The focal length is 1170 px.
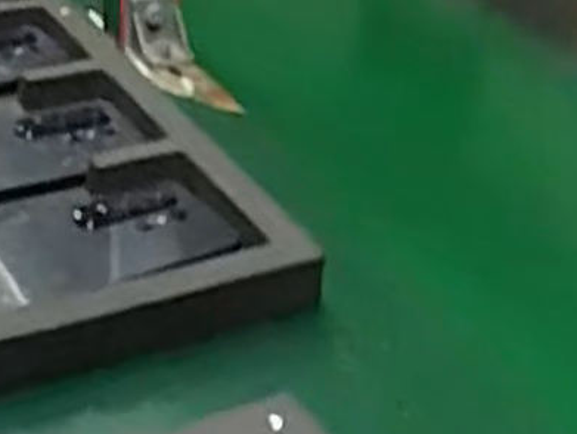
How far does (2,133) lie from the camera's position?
26.11 inches

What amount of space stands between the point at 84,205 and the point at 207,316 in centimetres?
9.7

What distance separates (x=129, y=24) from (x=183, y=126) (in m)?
0.189

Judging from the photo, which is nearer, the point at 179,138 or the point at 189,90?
the point at 179,138

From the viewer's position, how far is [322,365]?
0.552m

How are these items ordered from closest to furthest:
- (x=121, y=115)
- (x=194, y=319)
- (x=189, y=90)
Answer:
(x=194, y=319)
(x=121, y=115)
(x=189, y=90)

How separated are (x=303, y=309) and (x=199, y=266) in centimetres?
5.3

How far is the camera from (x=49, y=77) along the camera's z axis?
702 mm

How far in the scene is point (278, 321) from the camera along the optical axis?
0.549 meters

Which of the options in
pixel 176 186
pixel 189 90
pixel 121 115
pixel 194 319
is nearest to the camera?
pixel 194 319

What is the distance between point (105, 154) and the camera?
2.071 feet

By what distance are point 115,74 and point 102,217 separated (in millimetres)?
155

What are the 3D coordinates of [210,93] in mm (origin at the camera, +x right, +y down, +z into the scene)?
(-50, -80, 754)

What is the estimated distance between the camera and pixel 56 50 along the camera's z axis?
29.65 inches

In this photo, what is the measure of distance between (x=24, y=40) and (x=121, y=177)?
0.643 feet

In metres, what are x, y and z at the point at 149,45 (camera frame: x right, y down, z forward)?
(-0.095, -0.118, 0.801)

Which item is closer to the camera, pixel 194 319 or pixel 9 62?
pixel 194 319

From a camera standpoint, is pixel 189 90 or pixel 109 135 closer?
pixel 109 135

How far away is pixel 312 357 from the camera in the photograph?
1.806 ft

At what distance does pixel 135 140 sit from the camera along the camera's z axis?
2.130 feet

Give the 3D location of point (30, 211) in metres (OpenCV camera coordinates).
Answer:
(-0.131, -0.003, 0.589)

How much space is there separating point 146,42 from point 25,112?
0.147 m

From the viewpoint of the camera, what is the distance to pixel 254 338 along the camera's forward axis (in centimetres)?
55.5
